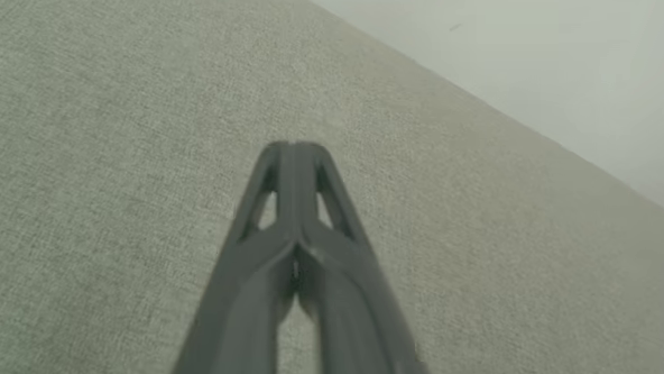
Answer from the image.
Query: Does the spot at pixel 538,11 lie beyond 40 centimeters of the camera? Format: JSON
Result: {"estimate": true}
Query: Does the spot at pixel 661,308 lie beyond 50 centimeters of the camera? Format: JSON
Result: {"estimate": false}
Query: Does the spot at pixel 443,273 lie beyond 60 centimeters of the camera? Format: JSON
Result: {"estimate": false}
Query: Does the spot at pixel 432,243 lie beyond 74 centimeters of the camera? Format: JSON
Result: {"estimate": false}
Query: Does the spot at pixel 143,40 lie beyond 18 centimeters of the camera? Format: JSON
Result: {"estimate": true}
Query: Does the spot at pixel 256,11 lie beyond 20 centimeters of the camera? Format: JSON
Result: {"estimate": true}
